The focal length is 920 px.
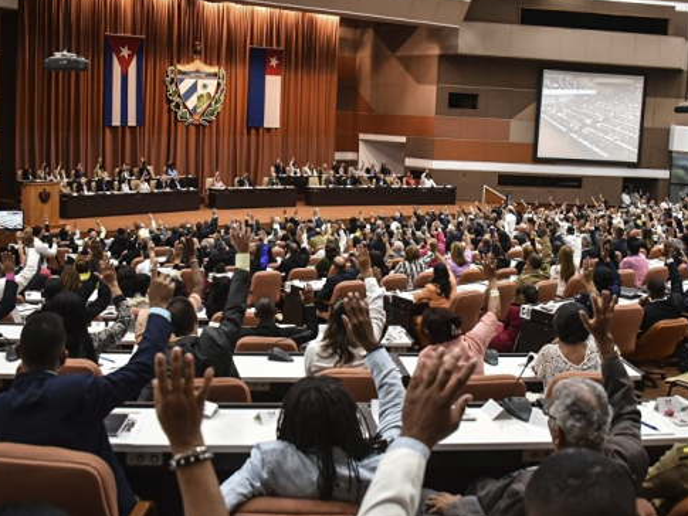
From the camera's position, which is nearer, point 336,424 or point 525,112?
point 336,424

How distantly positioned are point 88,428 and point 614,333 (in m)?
5.48

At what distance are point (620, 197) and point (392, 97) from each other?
780 centimetres

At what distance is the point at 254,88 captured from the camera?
2619cm

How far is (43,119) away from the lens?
2178 cm

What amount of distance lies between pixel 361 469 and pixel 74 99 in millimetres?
20788

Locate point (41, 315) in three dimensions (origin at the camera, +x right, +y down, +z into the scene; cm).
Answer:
(-120, 23, 374)

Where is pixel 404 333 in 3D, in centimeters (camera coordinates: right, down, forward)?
(47, 59, 715)

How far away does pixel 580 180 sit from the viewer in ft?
92.5

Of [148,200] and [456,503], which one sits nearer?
[456,503]

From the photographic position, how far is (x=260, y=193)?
23.9 metres

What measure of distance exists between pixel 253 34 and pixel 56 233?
10203 mm

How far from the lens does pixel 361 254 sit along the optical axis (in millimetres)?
5333

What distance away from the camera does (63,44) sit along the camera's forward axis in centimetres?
2111

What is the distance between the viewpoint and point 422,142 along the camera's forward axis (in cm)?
2814

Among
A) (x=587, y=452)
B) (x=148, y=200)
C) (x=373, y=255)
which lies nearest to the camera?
(x=587, y=452)

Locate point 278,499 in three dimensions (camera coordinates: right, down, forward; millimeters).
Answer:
(-210, 782, 2991)

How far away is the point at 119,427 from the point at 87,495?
1290 mm

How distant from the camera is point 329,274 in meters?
10.5

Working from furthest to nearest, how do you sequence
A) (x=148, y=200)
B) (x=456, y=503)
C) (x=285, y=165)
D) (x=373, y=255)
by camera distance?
(x=285, y=165), (x=148, y=200), (x=373, y=255), (x=456, y=503)

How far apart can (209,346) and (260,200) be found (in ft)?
62.0

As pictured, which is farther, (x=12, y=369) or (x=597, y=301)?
(x=12, y=369)

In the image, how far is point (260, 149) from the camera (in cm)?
2679
